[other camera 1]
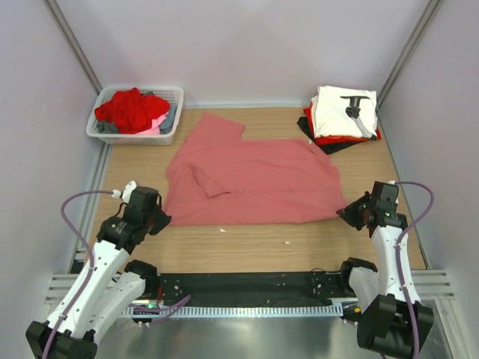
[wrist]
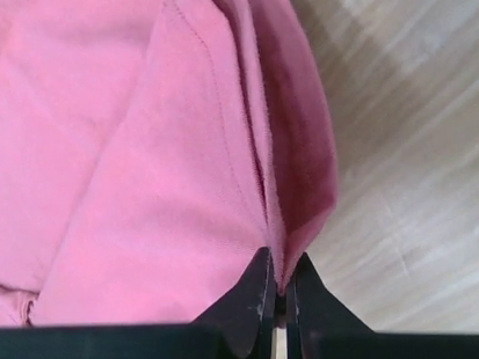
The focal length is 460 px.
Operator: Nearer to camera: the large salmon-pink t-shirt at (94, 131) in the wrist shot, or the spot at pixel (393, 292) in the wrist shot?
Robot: The spot at pixel (393, 292) in the wrist shot.
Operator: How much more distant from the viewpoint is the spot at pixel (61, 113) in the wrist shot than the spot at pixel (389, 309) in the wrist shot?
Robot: 9.3 centimeters.
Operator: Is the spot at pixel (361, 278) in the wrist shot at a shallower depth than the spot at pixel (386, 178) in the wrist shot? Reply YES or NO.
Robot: NO.
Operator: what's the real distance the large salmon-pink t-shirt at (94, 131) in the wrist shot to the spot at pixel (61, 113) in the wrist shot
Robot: 3.0 centimeters.
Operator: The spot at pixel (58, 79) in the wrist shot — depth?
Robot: 29.4 centimeters.
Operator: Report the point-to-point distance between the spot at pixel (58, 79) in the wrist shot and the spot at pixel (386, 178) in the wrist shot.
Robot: 21.1 centimeters.
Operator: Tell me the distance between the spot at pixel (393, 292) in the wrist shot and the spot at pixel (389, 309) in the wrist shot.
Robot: 1.1 centimeters.
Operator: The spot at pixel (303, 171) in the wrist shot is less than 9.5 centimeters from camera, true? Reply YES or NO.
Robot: NO.
